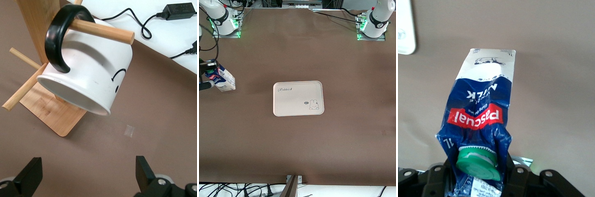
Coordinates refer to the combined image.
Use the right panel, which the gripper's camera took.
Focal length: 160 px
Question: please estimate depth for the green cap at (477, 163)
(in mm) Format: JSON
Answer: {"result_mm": 111}

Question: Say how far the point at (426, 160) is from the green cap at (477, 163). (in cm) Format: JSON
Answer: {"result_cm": 72.0}

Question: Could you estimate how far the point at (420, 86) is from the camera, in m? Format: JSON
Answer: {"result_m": 0.492}

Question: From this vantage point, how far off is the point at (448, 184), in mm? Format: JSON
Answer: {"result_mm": 92}

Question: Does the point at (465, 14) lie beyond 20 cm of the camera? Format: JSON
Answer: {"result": true}

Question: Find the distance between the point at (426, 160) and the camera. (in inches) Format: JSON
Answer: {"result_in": 28.2}

